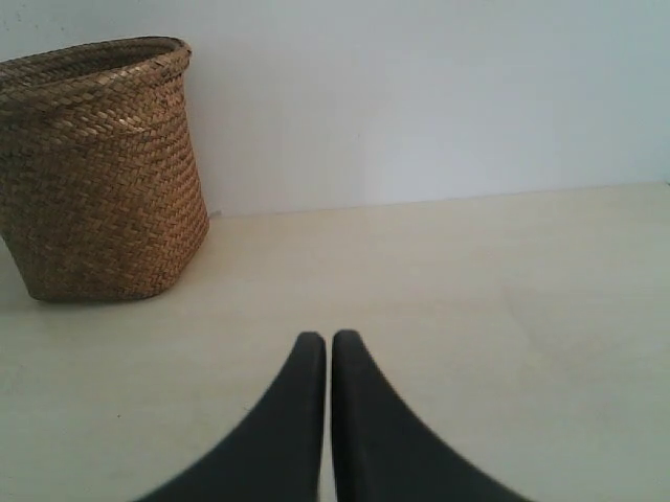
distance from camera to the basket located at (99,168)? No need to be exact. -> about 441 millimeters
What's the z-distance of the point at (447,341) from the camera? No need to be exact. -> about 417 millimeters
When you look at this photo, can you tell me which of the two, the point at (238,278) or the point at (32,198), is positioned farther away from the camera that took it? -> the point at (238,278)
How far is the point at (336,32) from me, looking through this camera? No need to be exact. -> about 566 millimeters
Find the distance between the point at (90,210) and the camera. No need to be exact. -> about 457 millimeters
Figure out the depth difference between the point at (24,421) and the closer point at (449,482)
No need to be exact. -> about 321 millimeters
